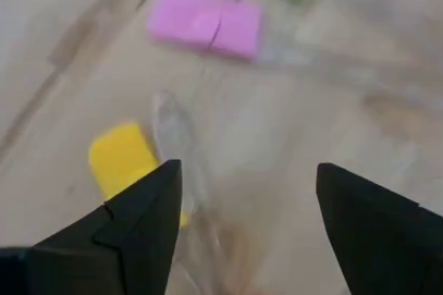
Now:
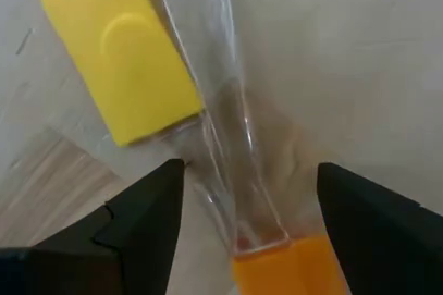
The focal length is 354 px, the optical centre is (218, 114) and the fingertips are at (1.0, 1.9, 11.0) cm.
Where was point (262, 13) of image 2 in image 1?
[218, 167]
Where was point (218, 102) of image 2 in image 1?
[196, 218]
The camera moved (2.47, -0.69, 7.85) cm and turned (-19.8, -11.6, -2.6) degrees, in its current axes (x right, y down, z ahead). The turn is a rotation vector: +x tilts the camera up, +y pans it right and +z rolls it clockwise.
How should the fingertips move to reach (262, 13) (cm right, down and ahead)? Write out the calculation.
Same point in image 1: (218, 167)
Lens distortion: small
Corrected for the turn = (218, 167) rotated by (19.8, 11.6, 2.6) degrees = (292, 44)
Parallax in y = 44 - 13 = 31 px
Pixels from centre = 44 - 114 = -70 px
Depth = (focal length × move down - pixels from centre × move ahead) / parallax = (354 × (-0.69) - (-70) × 7.85) / 31 = (-244.26 - (-549.5)) / 31 = 305.24 / 31 = 9.8 cm
Right of the camera = (x - centre x) × depth / focal length = (262 - 218) × 9.8 / 354 = 1.2 cm
Down from the camera = (y - centre y) × depth / focal length = (13 - 114) × 9.8 / 354 = -2.8 cm
Offset = (right, down, depth) - fingertips = (1.2, -2.8, 9.8) - (1.0, 1.9, 11.0) = (0.2, -4.7, -1.2) cm
Between the fingers? no
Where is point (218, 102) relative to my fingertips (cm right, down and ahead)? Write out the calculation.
Same point in image 1: (196, 218)
Lens distortion: small
Corrected for the turn = (196, 218) rotated by (19.8, 11.6, 2.6) degrees = (266, 93)
Parallax in x = 266 - 218 = 48 px
Pixels from centre = 266 - 218 = 48 px
Depth = (focal length × move right - pixels from centre × move ahead) / parallax = (354 × 2.47 - 48 × 7.85) / 48 = (874.38 - 376.8) / 48 = 497.58 / 48 = 10.4 cm
Right of the camera = (x - centre x) × depth / focal length = (218 - 218) × 10.4 / 354 = 0.0 cm
Down from the camera = (y - centre y) × depth / focal length = (102 - 114) × 10.4 / 354 = -0.4 cm
Offset = (right, down, depth) - fingertips = (0.0, -0.4, 10.4) - (1.0, 1.9, 11.0) = (-1.0, -2.3, -0.6) cm
Between the fingers? no
